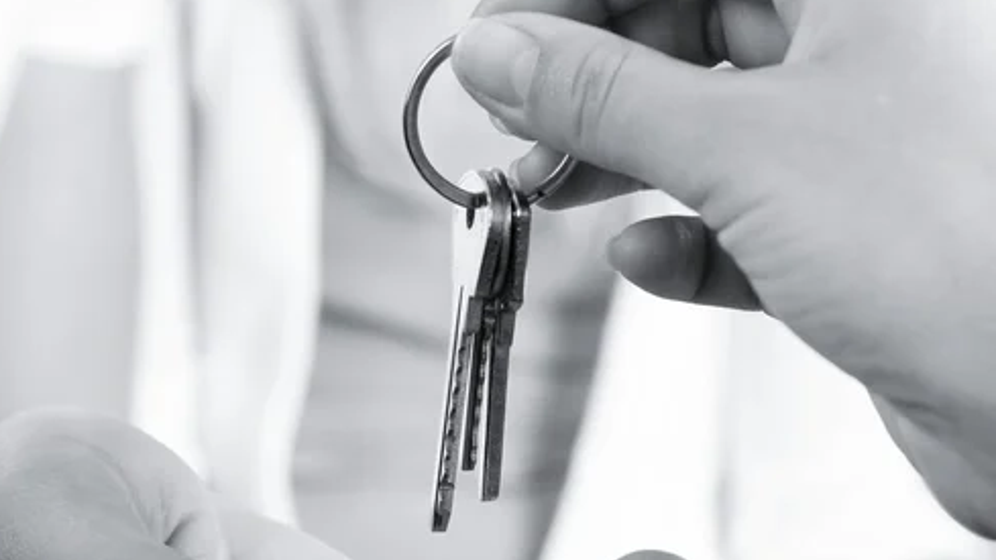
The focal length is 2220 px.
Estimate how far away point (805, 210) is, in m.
0.31
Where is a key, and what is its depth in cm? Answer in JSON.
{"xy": [465, 330], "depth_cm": 36.6}
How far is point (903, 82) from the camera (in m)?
0.31
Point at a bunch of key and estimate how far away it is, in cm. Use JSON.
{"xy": [481, 334], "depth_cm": 36.8}
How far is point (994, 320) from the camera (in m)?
0.31
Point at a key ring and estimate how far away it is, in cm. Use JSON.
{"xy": [430, 168], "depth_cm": 36.2}
